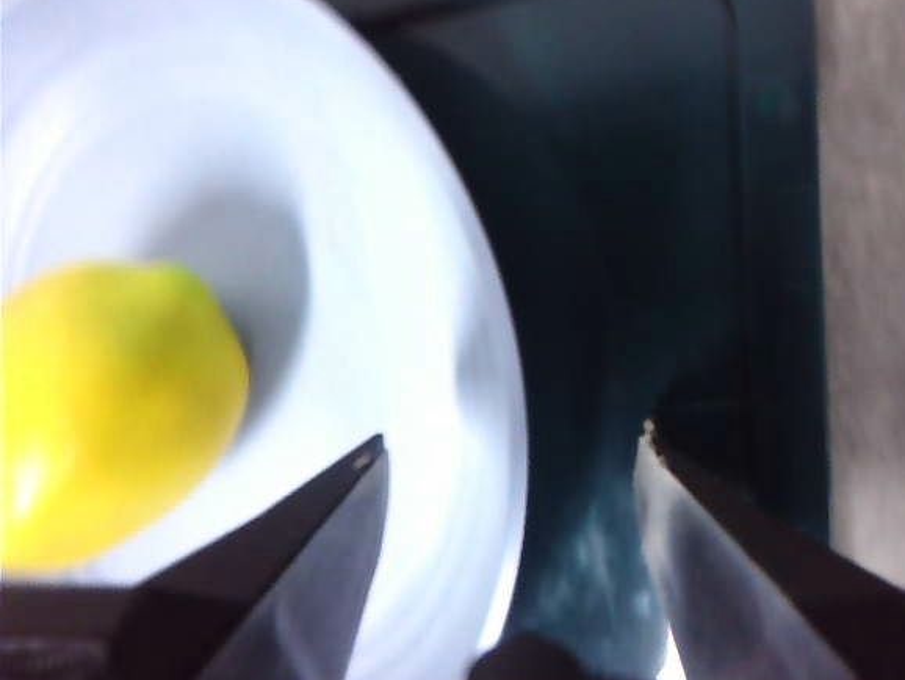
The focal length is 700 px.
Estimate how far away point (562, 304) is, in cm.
13.8
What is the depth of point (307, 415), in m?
0.16
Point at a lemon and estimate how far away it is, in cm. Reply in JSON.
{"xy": [127, 381], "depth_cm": 13.0}
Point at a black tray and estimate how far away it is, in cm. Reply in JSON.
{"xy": [617, 91], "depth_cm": 12.9}
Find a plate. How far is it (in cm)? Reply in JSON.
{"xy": [199, 118], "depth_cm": 16.2}
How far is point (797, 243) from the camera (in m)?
0.12
